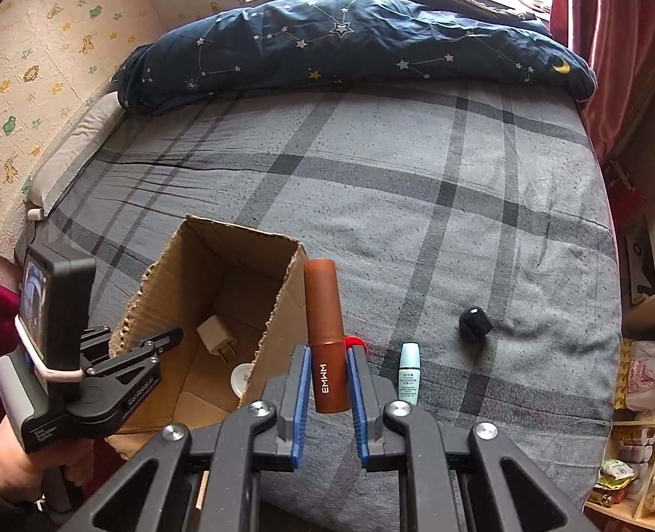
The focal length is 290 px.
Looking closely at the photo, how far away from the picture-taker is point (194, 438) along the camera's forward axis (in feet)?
0.20

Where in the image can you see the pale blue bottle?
(408, 371)

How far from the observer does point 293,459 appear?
0.191ft

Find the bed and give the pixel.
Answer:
(427, 180)

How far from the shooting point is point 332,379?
10.4 centimetres

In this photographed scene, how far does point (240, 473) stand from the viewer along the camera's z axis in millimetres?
47

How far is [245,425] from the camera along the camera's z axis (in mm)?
64

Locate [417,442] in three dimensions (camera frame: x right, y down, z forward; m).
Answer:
(0.021, 0.042, 0.056)

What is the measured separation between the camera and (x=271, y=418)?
69 millimetres

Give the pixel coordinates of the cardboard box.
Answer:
(215,292)

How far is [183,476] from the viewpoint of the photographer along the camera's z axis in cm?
4.9

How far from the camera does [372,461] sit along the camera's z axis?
59 mm

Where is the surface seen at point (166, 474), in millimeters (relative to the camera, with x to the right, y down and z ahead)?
(-37, 47, 44)
